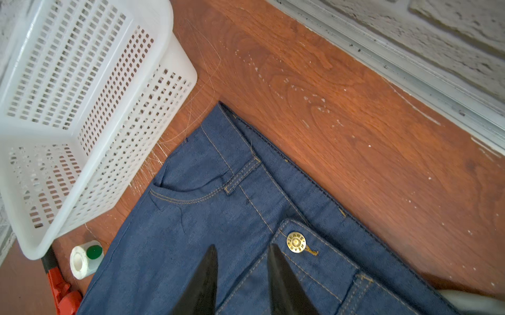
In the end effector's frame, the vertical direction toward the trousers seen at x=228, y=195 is down.
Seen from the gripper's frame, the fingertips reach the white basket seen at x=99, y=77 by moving 27.5 cm to the left, 5.8 cm up and 30.9 cm forward.
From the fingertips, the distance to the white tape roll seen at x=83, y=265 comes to 38.3 cm.
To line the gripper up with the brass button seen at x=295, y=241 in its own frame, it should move 6.0 cm to the right and 8.4 cm down.
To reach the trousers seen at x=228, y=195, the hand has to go left.
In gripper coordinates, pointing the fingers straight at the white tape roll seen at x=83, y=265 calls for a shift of 28.2 cm to the left and 21.9 cm down.
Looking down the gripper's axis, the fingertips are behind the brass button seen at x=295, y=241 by 7.4 cm.
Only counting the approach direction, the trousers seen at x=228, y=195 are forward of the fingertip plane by 12.9 cm.
